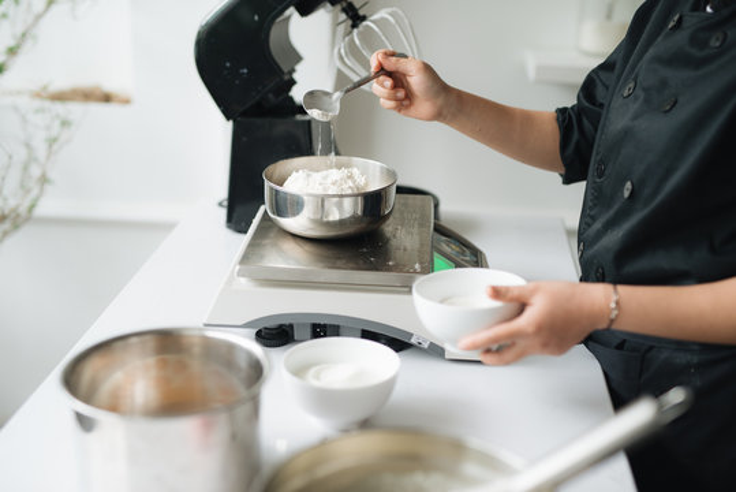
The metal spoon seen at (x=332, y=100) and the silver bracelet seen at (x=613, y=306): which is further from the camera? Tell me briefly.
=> The metal spoon is more distant.
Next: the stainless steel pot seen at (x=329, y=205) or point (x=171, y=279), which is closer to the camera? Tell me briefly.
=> The stainless steel pot seen at (x=329, y=205) is nearer.
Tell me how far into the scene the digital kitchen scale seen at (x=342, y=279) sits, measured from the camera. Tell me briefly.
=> Approximately 1.24 m.
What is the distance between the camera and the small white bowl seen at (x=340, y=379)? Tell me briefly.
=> That's 1.10 m.
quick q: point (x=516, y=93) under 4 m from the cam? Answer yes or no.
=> Yes
